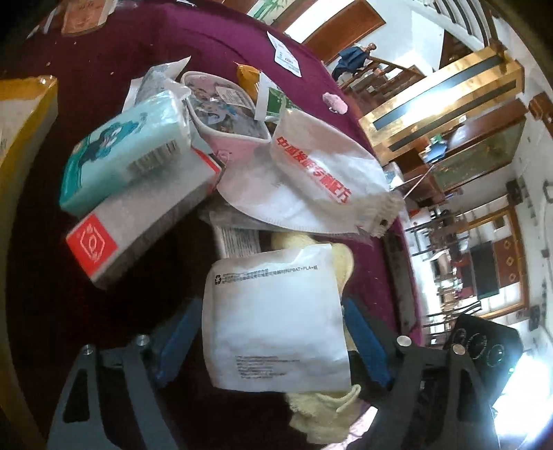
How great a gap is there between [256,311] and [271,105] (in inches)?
6.40

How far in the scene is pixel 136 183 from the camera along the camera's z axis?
3.53 inches

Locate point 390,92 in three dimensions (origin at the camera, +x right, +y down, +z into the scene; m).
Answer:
(1.864, -2.301, 2.392)

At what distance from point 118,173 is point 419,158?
2713mm

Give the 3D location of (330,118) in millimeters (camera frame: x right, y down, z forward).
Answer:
(112, -232, 355)

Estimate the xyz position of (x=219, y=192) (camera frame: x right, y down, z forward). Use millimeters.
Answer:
(-37, -32, 142)

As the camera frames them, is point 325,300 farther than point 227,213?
No

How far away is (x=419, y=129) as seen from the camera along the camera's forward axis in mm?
1504

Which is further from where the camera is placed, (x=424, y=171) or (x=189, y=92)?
(x=424, y=171)

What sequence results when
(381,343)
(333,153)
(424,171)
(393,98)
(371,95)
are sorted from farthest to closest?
(371,95), (424,171), (393,98), (333,153), (381,343)

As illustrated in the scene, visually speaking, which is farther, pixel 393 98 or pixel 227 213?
pixel 393 98

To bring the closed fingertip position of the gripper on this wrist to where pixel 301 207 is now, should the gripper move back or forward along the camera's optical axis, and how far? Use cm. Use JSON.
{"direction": "forward", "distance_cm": 2.4}

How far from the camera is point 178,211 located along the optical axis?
109mm

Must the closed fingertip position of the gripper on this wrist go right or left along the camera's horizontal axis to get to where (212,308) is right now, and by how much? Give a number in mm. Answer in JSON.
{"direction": "left", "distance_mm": 34}

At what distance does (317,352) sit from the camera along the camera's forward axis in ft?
0.300

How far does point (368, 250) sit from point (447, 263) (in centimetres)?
393.8

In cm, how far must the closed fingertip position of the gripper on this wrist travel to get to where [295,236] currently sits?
4.2

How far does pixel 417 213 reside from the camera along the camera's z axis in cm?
284.1

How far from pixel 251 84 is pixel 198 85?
0.054 meters

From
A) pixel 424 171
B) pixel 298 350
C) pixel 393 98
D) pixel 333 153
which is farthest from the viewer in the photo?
pixel 424 171

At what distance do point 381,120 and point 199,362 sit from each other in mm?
2368

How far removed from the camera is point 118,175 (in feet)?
0.262

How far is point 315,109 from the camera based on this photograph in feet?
1.076

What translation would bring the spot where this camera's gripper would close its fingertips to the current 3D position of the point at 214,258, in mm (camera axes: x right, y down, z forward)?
(-39, -21, 8)

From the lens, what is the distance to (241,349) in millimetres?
100

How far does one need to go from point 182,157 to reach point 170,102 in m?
0.035

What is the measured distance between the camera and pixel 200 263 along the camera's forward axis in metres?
0.131
